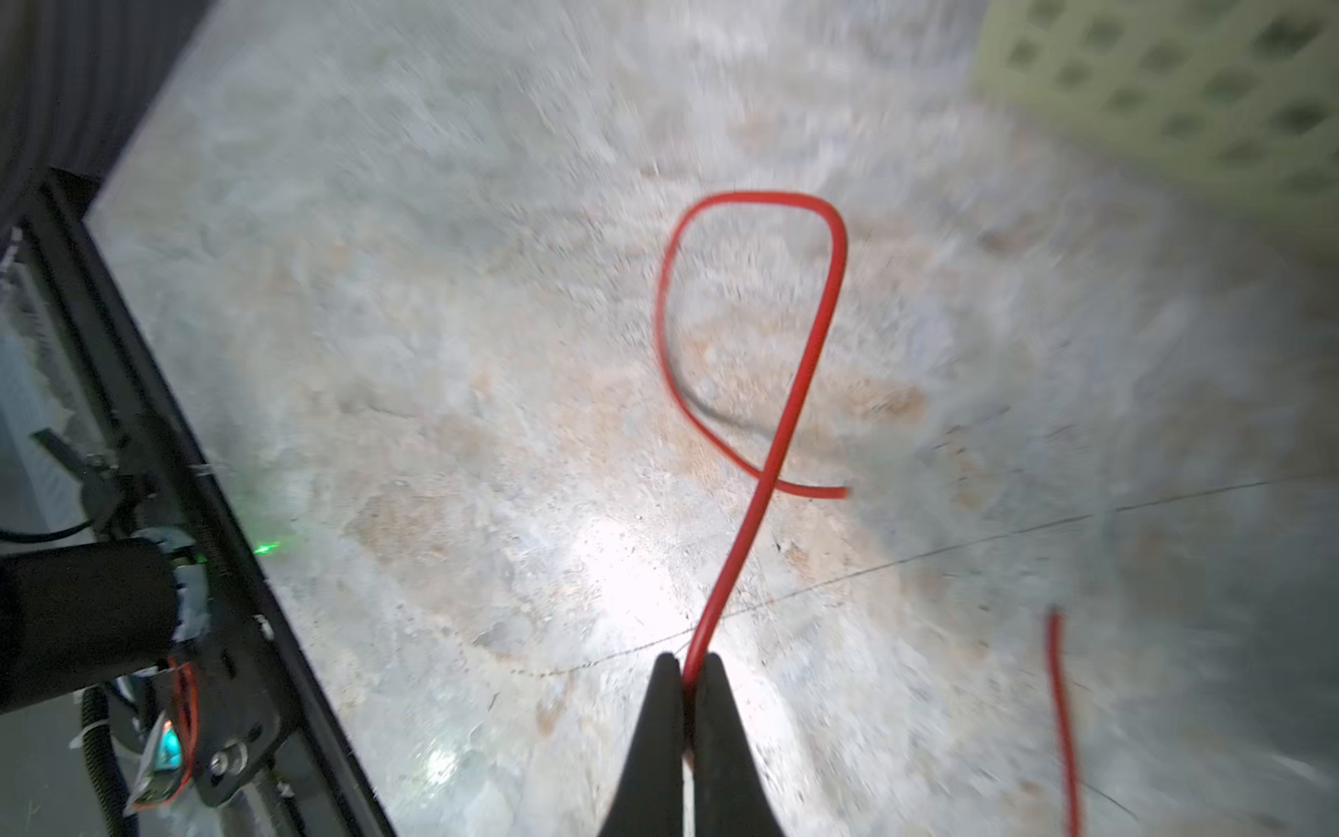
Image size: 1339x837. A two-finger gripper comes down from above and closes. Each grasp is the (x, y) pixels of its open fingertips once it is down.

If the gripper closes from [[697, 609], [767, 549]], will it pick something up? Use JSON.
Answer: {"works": true}

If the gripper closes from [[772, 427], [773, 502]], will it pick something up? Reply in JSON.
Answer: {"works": false, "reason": "too_narrow"}

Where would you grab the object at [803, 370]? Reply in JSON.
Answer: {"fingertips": [[739, 448], [813, 477]]}

